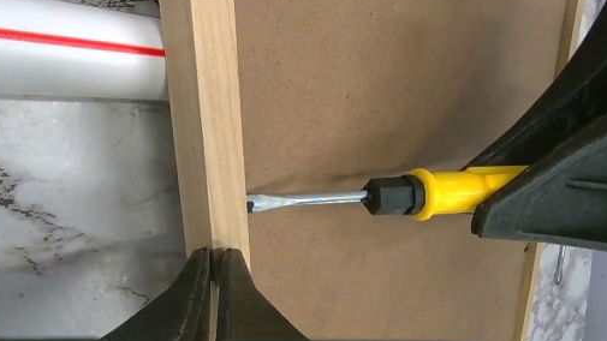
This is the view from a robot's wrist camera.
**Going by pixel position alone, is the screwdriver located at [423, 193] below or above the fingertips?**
The screwdriver located at [423, 193] appears above the fingertips in the picture.

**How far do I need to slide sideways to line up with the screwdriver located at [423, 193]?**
Just about 7.3 cm right.

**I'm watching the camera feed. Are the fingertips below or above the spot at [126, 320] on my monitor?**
The fingertips appear above the spot at [126, 320] in the picture.

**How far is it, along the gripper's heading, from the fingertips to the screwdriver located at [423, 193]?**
It's 3.0 cm.

